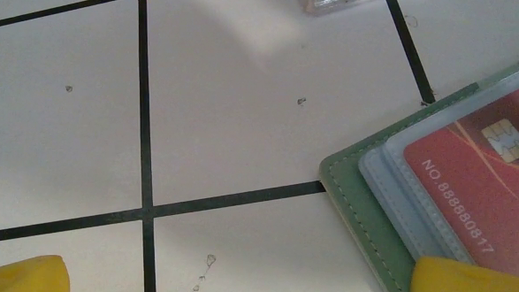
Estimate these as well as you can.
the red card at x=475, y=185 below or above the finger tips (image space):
above
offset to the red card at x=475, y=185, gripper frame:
right: 6.3 centimetres; up: 2.2 centimetres; forward: 1.0 centimetres
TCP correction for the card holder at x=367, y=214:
right: 3.9 centimetres; up: 0.7 centimetres
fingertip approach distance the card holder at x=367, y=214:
1.7 centimetres
